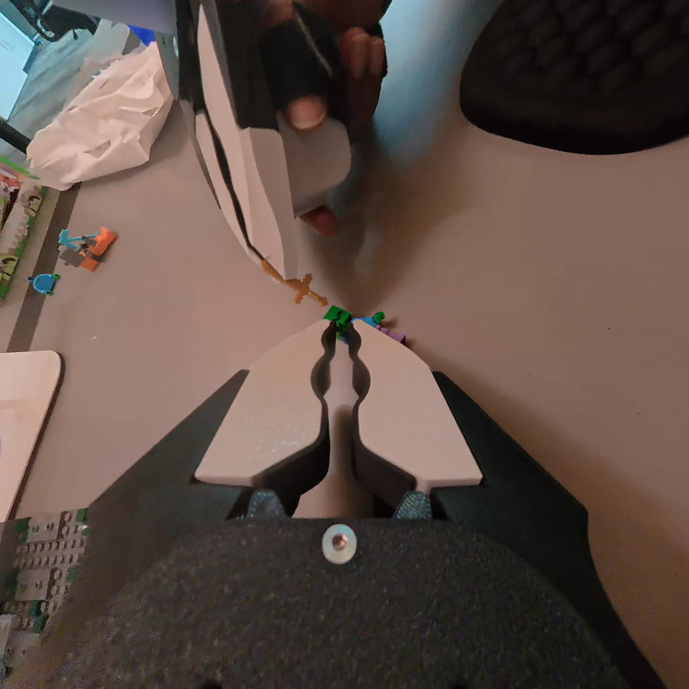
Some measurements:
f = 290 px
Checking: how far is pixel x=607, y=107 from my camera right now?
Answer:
It's roughly 0.127 meters from the lens.
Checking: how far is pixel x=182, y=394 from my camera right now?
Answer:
It's roughly 0.195 meters from the lens.
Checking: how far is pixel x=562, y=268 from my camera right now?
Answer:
It's roughly 0.129 meters from the lens.
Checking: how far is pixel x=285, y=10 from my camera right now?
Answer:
It's roughly 0.101 meters from the lens.
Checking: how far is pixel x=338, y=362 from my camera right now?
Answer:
It's roughly 0.158 meters from the lens.
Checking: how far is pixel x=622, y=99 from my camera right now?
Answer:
It's roughly 0.124 meters from the lens.
